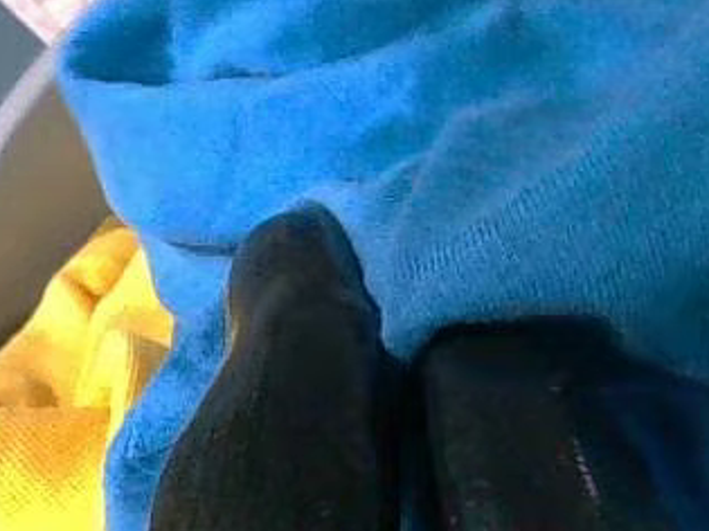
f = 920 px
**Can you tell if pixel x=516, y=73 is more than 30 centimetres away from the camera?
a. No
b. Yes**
a

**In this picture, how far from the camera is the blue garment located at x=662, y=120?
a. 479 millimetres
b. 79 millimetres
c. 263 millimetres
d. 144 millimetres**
b

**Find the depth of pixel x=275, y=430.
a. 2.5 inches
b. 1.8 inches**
a

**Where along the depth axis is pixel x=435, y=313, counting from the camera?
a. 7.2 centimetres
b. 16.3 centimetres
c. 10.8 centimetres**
a

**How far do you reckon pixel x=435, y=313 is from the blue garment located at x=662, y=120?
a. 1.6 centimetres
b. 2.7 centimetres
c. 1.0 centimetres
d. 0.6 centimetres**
b

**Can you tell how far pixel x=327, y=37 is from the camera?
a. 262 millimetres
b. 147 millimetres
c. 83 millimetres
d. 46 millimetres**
b

